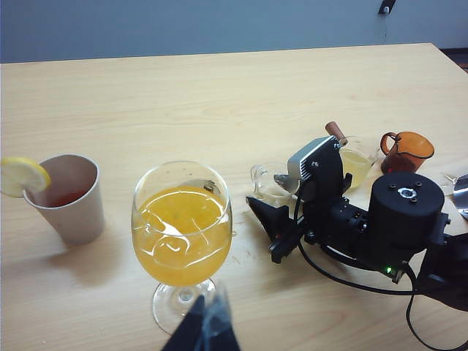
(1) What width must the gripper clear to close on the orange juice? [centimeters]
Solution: 7.1 cm.
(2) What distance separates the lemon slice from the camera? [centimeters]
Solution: 33.8 cm.
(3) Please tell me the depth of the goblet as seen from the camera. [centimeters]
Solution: 25.1 cm.
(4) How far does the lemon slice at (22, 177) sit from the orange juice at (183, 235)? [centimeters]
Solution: 21.5 cm.
